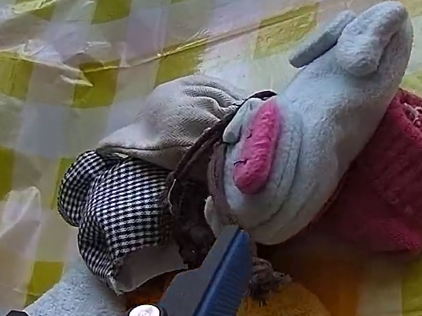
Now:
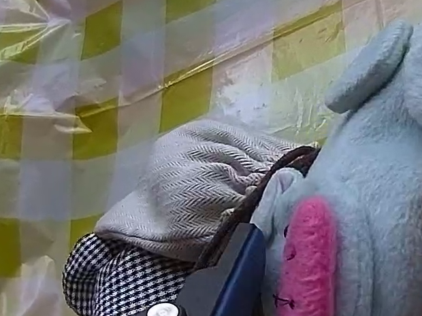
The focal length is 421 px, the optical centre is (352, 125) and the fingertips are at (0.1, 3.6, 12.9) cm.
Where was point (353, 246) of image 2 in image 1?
[289, 132]
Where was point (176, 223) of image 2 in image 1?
[169, 134]
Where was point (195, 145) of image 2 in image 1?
[189, 87]
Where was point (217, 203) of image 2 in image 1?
[202, 122]
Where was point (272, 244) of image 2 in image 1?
[238, 143]
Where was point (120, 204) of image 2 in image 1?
[118, 131]
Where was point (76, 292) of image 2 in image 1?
[70, 197]
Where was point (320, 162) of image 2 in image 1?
[278, 94]
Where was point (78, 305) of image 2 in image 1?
[70, 209]
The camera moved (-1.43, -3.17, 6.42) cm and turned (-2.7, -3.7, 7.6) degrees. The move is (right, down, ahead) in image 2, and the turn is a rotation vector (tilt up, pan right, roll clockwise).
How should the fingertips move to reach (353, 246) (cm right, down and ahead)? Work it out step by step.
Same point in image 1: (289, 132)
Lens distortion: small
Without the rotation = (289, 132) rotated by (2.7, 3.7, -7.6) degrees = (317, 119)
Parallax in y = 119 - 246 = -127 px
Pixels from centre = 119 - 125 = -6 px
Depth = (focal length * move down - pixels from centre * move ahead) / parallax = (421 * (-3.17) - (-6) * 6.42) / (-127) = (-1334.57 - (-38.52)) / (-127) = -1296.05 / (-127) = 10.2 cm
Right of the camera = (x - centre x) * depth / focal length = (353 - 352) * 10.2 / 421 = 0.0 cm
Down from the camera = (y - centre y) * depth / focal length = (246 - 125) * 10.2 / 421 = 2.9 cm
From the fingertips = (right, down, depth) - fingertips = (0.0, 2.9, 10.2) - (0.1, 3.6, 12.9) = (-0.1, -0.7, -2.7) cm
Would the fingertips close on that exact spot? maybe
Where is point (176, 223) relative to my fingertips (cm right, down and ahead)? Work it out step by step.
Same point in image 1: (169, 134)
Lens distortion: significant, but it mostly cancels in the depth
Without the rotation = (169, 134) rotated by (2.7, 3.7, -7.6) degrees = (202, 136)
Parallax in y = 136 - 223 = -87 px
Pixels from centre = 136 - 125 = 11 px
Depth = (focal length * move down - pixels from centre * move ahead) / parallax = (421 * (-3.17) - 11 * 6.42) / (-87) = (-1334.57 - 70.62) / (-87) = -1405.19 / (-87) = 16.2 cm
Right of the camera ~ -7.3 cm
Down from the camera ~ 4.1 cm
From the fingertips = (right, down, depth) - fingertips = (-7.3, 4.1, 16.2) - (0.1, 3.6, 12.9) = (-7.4, 0.5, 3.3) cm
Would the fingertips close on that exact spot? no
